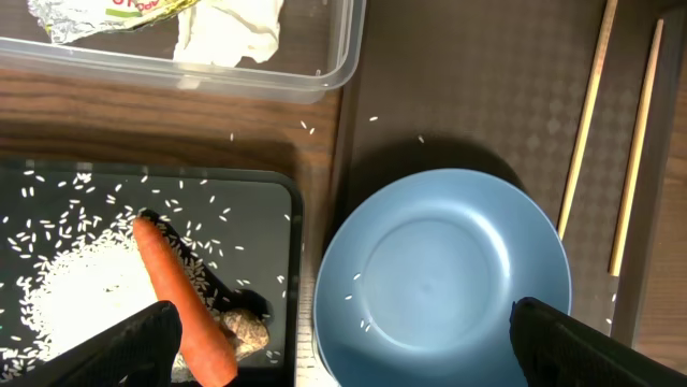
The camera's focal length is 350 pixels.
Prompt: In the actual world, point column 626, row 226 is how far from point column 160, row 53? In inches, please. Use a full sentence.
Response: Measured in 3D, the distance from point column 626, row 226 to point column 160, row 53 is 17.3 inches.

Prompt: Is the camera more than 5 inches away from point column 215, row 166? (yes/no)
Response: Yes.

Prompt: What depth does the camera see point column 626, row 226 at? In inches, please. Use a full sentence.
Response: The depth of point column 626, row 226 is 12.9 inches.

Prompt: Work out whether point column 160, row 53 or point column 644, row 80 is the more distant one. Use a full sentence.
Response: Measured from the camera, the farther of point column 160, row 53 and point column 644, row 80 is point column 644, row 80.

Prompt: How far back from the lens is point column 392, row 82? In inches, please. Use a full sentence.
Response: The z-distance from the camera to point column 392, row 82 is 11.6 inches.

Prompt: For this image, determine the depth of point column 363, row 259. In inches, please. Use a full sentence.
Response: Point column 363, row 259 appears at a camera distance of 11.6 inches.

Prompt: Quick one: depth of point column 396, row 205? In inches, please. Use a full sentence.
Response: The camera's distance to point column 396, row 205 comes out to 11.1 inches.

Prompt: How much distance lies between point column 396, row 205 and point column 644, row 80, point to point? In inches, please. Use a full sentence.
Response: distance from point column 396, row 205 to point column 644, row 80 is roughly 10.7 inches

